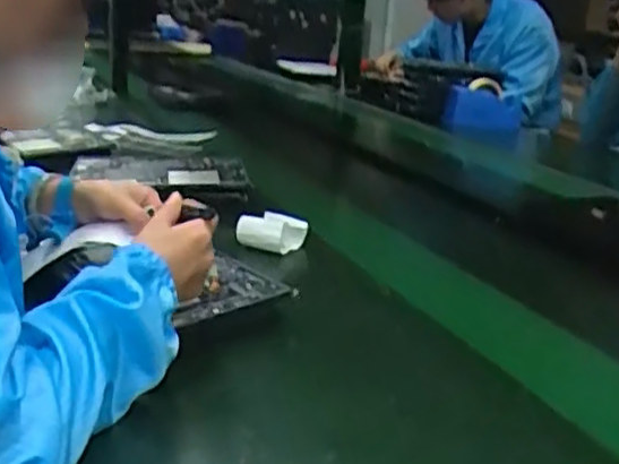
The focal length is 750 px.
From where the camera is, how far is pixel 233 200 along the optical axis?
1.033 meters

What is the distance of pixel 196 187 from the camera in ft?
3.435

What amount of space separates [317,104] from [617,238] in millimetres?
1145

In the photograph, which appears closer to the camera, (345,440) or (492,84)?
(345,440)

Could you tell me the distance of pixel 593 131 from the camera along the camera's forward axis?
71.73 inches

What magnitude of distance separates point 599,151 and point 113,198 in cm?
139.5

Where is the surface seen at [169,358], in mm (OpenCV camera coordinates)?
(-107, 96, 567)

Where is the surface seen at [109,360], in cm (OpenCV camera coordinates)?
(-14.6, 9.4, 54.0)

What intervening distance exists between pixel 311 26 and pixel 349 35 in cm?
44.3

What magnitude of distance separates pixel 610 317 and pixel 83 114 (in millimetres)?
1178

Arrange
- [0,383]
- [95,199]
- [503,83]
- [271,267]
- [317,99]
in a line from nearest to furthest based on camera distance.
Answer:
[0,383], [95,199], [271,267], [503,83], [317,99]

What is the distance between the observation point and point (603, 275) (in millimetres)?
1243

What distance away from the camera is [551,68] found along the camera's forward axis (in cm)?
210.0

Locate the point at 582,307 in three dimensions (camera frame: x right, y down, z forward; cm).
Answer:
(45.9, 12.7, 128.7)

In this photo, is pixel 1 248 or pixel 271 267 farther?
pixel 271 267

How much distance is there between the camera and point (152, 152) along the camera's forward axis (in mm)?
1440

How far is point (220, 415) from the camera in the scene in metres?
0.576

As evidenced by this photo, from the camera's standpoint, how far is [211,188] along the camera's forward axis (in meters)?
1.050

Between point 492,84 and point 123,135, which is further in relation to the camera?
point 492,84

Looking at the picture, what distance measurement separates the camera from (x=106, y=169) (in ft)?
3.486

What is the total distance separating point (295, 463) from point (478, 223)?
0.817 meters

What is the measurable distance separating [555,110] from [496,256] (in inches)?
43.75

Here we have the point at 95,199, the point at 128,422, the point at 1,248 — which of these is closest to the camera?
the point at 1,248
